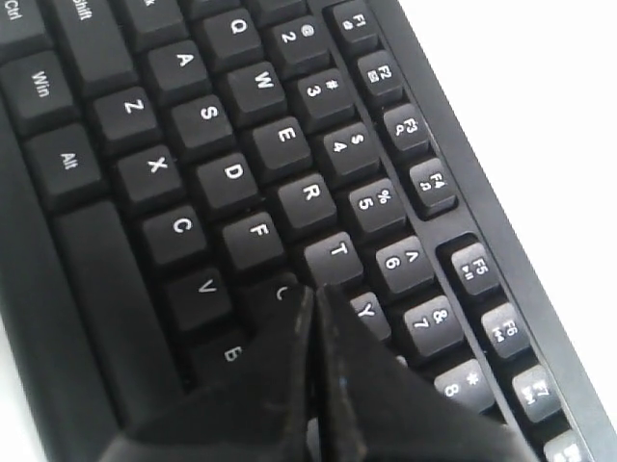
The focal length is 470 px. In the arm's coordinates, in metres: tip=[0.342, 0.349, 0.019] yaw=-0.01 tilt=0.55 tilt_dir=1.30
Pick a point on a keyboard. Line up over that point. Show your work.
Keyboard: at (210, 154)
Spot straight below the gripper: (306, 340)
Error right in the picture ≈ -0.029 m
Error up in the picture ≈ 0.053 m
Picture right, in the arm's axes = (cos(yaw), sin(yaw)) = (cos(-0.01), sin(-0.01)) = (1.000, -0.010)
Picture up, in the arm's axes = (-sin(yaw), cos(yaw)) = (0.010, 1.000)
Move = error right * picture right + error up * picture up = -0.029 * (1.000, -0.010) + 0.053 * (0.010, 1.000) = (-0.028, 0.053) m
Target = tip + move = (0.342, 0.349) + (-0.028, 0.053) = (0.314, 0.402) m
Length of the move = sqrt((-0.028)^2 + 0.053^2) = 0.060 m
Lined up already (within 0.02 m)? 0.060 >= 0.02, so no
